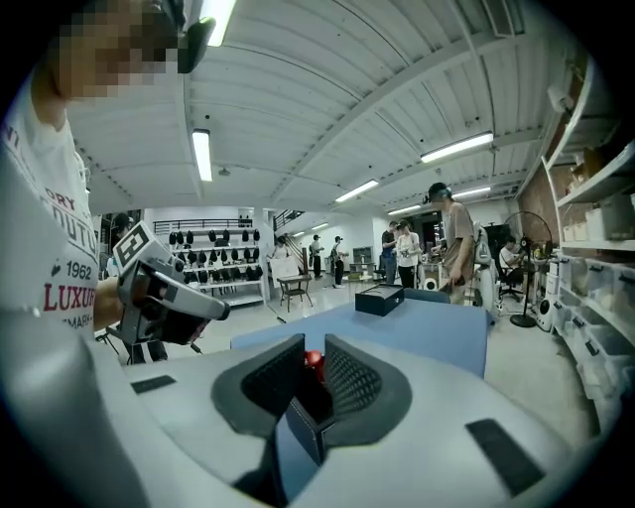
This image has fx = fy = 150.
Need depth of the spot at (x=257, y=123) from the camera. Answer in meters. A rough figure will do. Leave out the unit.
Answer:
1.48
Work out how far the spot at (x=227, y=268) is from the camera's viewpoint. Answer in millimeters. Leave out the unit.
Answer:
2858
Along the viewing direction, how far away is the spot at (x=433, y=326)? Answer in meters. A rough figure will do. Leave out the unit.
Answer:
0.40
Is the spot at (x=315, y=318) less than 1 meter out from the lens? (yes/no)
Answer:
yes
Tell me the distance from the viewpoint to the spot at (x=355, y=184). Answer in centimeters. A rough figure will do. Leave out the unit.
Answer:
349
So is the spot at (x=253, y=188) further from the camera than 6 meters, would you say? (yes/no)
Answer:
no
